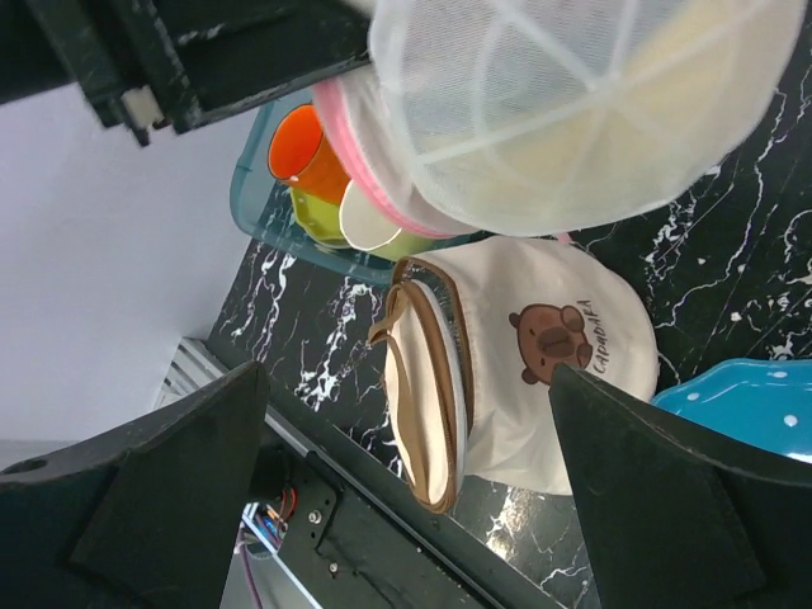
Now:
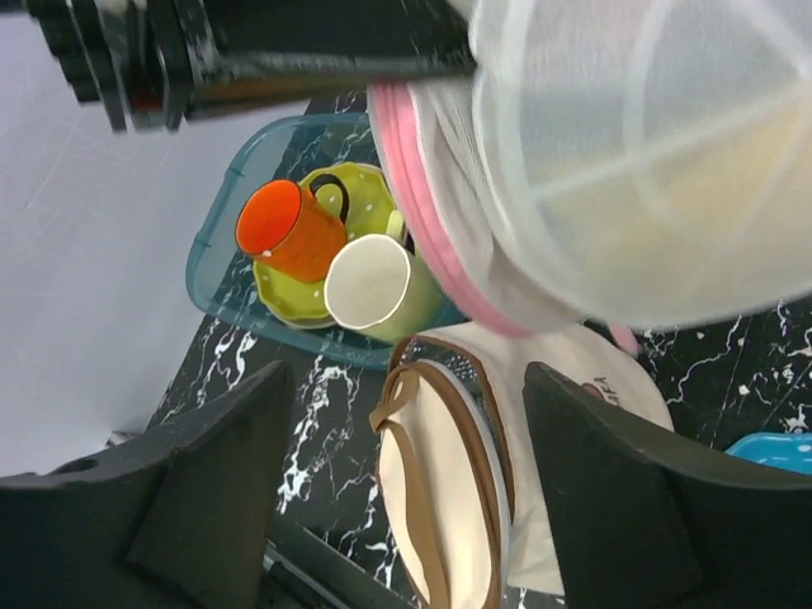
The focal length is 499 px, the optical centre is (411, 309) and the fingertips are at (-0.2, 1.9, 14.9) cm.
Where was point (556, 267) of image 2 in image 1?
[449, 204]
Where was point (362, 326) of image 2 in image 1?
[371, 248]
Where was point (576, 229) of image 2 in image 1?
[455, 181]
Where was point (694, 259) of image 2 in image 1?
[543, 199]
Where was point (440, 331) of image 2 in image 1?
[432, 254]
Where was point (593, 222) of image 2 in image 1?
[465, 177]
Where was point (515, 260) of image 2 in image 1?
[425, 198]
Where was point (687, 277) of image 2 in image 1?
[541, 209]
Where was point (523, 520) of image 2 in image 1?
[482, 423]
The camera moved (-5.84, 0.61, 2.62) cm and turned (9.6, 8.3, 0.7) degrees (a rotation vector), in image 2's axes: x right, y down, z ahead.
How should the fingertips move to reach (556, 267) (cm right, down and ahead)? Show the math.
Match in image 1: (449, 204)
Lens distortion: small
Corrected for the turn = (449, 204) rotated by (-9.6, -8.3, -0.7) degrees = (376, 289)
Disparity in x = 376 - 556 = -180 px
Pixels from centre = 376 - 411 = -35 px
Depth = (focal length * move right - pixels from centre * move ahead) / disparity = (499 * (-5.84) - (-35) * 2.62) / (-180) = (-2914.16 - (-91.7)) / (-180) = -2822.46 / (-180) = 15.7 cm
Right of the camera = (x - centre x) * depth / focal length = (556 - 411) * 15.7 / 499 = 4.6 cm
Down from the camera = (y - centre y) * depth / focal length = (267 - 309) * 15.7 / 499 = -1.3 cm
From the fingertips = (right, down, depth) - fingertips = (4.6, -1.3, 15.7) - (-0.2, 1.9, 14.9) = (4.8, -3.2, 0.8) cm
Between the fingers? no
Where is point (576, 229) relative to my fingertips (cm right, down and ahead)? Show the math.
Match in image 1: (455, 181)
Lens distortion: small
Corrected for the turn = (455, 181) rotated by (-9.6, -8.3, -0.7) degrees = (381, 267)
Disparity in x = 381 - 576 = -195 px
Pixels from centre = 381 - 411 = -30 px
Depth = (focal length * move right - pixels from centre * move ahead) / disparity = (499 * (-5.84) - (-30) * 2.62) / (-195) = (-2914.16 - (-78.6)) / (-195) = -2835.56 / (-195) = 14.5 cm
Right of the camera = (x - centre x) * depth / focal length = (576 - 411) * 14.5 / 499 = 4.8 cm
Down from the camera = (y - centre y) * depth / focal length = (229 - 309) * 14.5 / 499 = -2.3 cm
From the fingertips = (right, down, depth) - fingertips = (4.8, -2.3, 14.5) - (-0.2, 1.9, 14.9) = (5.0, -4.2, -0.4) cm
Between the fingers? no
